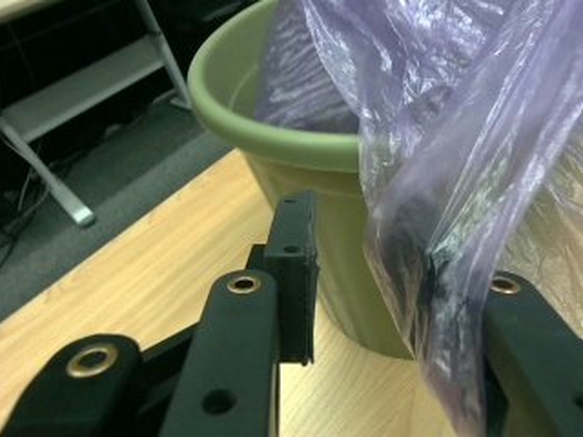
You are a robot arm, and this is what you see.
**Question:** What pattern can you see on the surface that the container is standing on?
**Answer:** The surface has a pale wood-grain pattern.

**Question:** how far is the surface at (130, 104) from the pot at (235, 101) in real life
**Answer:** 214.2 cm

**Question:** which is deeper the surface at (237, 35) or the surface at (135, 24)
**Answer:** the surface at (135, 24)

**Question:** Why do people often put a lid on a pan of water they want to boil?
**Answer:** A lid keeps the heat in, so the water boils sooner.

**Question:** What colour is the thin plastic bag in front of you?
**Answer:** The plastic bag is a see-through light purple.

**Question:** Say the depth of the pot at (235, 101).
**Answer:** 23.9 cm

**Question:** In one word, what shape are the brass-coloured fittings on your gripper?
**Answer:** Round

